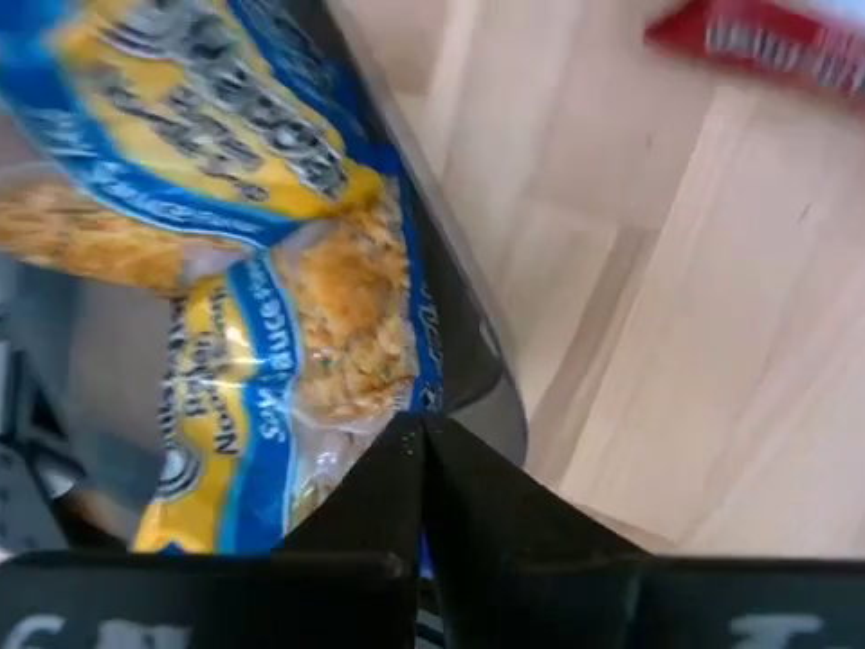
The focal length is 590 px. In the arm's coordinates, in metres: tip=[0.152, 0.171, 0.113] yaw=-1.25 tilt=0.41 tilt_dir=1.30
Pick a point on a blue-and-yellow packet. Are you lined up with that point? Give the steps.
Blue-and-yellow packet: at (267, 390)
Spot straight below the gripper: (498, 341)
Error right in the picture ~ -0.067 m
Error up in the picture ~ -0.010 m
Picture right, in the arm's axes = (cos(yaw), sin(yaw)) = (cos(-1.25), sin(-1.25)) = (0.315, -0.949)
Picture up, in the arm's axes = (-sin(yaw), cos(yaw)) = (0.949, 0.315)
Move = error right * picture right + error up * picture up = -0.067 * (0.315, -0.949) + (-0.010) * (0.949, 0.315) = (-0.031, 0.060) m
Goal = tip + move = (0.152, 0.171) + (-0.031, 0.060) = (0.121, 0.231) m
Length of the move = sqrt((-0.031)**2 + 0.060**2) = 0.068 m
Lined up (within 0.02 m)? 0.068 >= 0.02, so no
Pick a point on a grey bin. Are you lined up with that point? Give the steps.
Grey bin: at (474, 390)
Spot straight below the gripper: (498, 341)
Error right in the picture ~ -0.009 m
Error up in the picture ~ -0.020 m
Picture right, in the arm's axes = (cos(yaw), sin(yaw)) = (cos(-1.25), sin(-1.25)) = (0.315, -0.949)
Picture up, in the arm's axes = (-sin(yaw), cos(yaw)) = (0.949, 0.315)
Move = error right * picture right + error up * picture up = -0.009 * (0.315, -0.949) + (-0.020) * (0.949, 0.315) = (-0.022, 0.002) m
Goal = tip + move = (0.152, 0.171) + (-0.022, 0.002) = (0.130, 0.173) m
Length of the move = sqrt((-0.022)**2 + 0.002**2) = 0.022 m
Lined up (within 0.02 m)? 0.022 >= 0.02, so no
